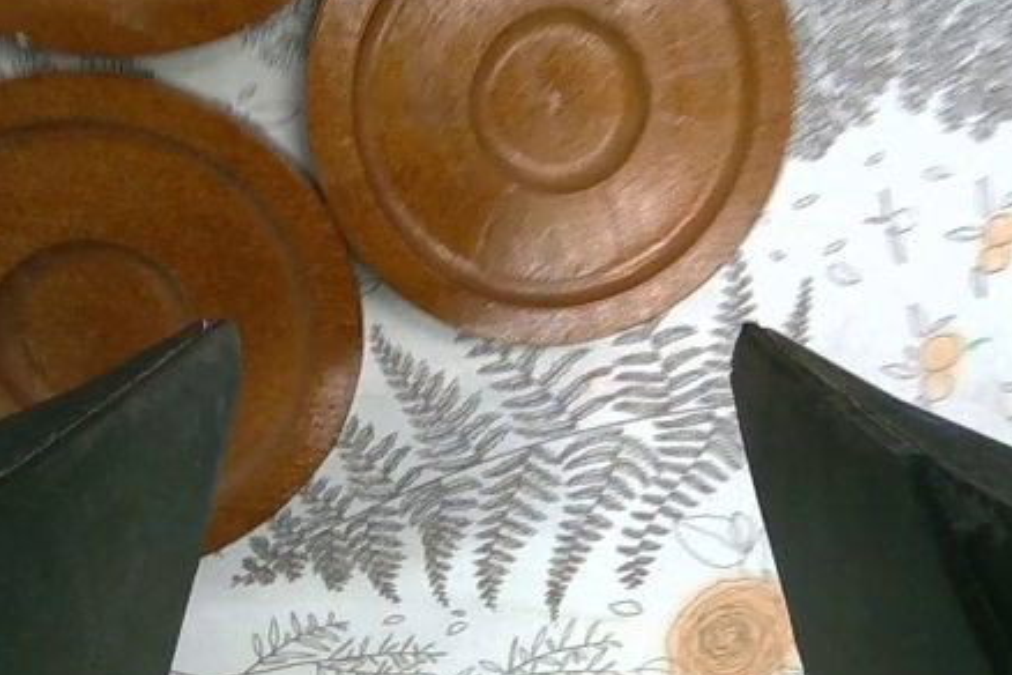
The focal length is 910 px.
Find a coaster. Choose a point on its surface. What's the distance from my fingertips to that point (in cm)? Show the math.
Where the fingertips would meet: pixel (486, 344), depth ≈ 14.9 cm
Coaster: pixel (551, 63), depth ≈ 19.9 cm
Ahead = object depth − fingertip depth = 19.9 − 14.9 = 5.0 cm
Right of the fingertips ≈ 1.4 cm
Down from the fingertips ≈ -5.5 cm
Distance = √(ahead² + right² + down²) = √(5.0² + 1.4² + (-5.5)²) = 7.6 cm
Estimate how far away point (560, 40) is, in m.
0.198
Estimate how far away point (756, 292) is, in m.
0.228
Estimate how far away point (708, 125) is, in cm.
20.5
